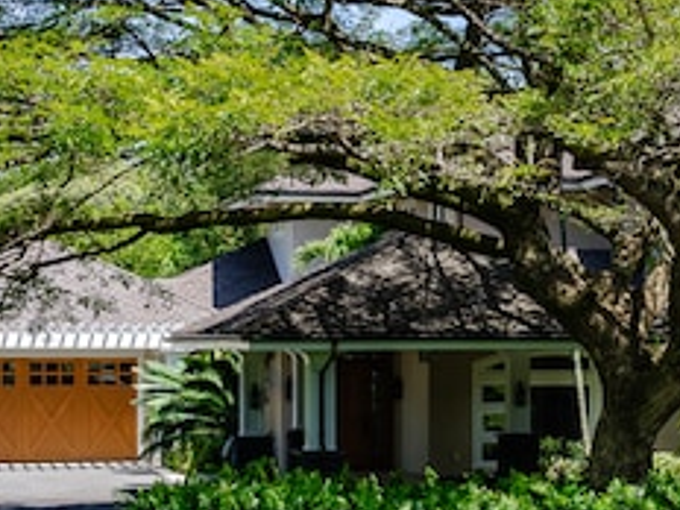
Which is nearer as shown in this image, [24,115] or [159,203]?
[24,115]

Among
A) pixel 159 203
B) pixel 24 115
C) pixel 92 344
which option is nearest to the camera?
pixel 24 115

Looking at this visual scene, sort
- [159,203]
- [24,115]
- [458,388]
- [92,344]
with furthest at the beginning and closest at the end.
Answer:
[92,344], [458,388], [159,203], [24,115]

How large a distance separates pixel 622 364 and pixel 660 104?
4.65 meters

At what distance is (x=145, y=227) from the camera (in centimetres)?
1695

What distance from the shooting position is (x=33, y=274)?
1860cm

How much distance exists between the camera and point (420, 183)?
14220 millimetres

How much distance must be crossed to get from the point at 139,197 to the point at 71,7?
208 cm

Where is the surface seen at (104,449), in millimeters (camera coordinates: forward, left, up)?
(36701, 4805, -4012)

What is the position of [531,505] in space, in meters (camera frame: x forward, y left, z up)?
(15.40, -1.69, -2.22)

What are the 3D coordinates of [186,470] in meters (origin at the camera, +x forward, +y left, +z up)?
(29.58, 2.54, -3.59)

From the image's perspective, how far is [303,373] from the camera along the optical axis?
90.0 ft

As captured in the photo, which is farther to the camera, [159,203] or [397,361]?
[397,361]

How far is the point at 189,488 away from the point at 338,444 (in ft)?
38.8

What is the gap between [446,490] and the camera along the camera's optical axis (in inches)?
646

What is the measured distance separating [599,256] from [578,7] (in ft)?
51.0

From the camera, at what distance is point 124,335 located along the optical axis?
34499 millimetres

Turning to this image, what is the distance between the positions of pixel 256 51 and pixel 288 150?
100 cm

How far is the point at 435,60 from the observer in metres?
17.4

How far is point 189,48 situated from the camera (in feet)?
50.2

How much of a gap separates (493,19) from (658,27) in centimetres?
325

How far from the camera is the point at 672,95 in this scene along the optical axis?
13719 mm
